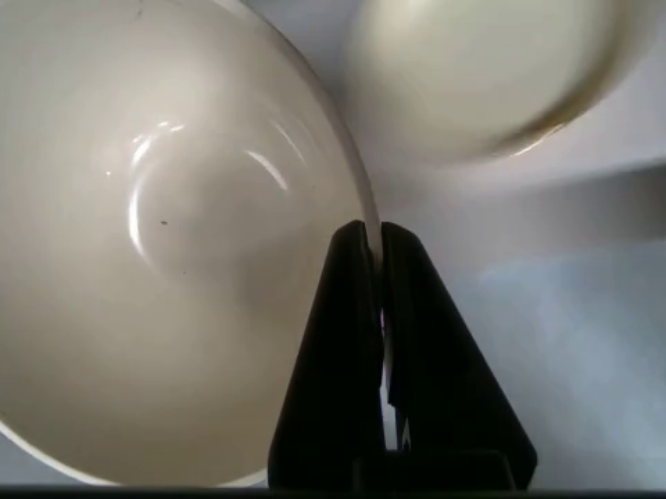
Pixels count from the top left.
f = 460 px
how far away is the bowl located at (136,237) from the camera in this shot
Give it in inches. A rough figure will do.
It's about 7in away.
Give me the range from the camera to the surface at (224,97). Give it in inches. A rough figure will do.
Close to 6in.
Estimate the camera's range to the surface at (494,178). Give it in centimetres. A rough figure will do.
It's roughly 25cm from the lens.
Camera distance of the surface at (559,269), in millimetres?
It's roughly 584mm from the lens.
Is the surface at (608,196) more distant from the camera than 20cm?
yes
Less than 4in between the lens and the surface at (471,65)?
no
